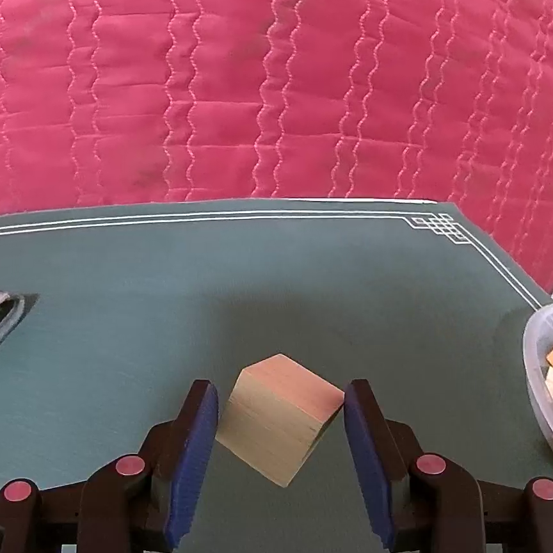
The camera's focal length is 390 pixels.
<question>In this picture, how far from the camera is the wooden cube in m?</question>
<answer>0.11 m.</answer>
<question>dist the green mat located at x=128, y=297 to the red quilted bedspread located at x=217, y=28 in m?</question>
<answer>0.27 m.</answer>
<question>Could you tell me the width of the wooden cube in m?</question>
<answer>0.03 m.</answer>
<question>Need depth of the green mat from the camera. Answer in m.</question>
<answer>0.28 m.</answer>
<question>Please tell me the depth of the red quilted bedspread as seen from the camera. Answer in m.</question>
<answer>0.32 m.</answer>
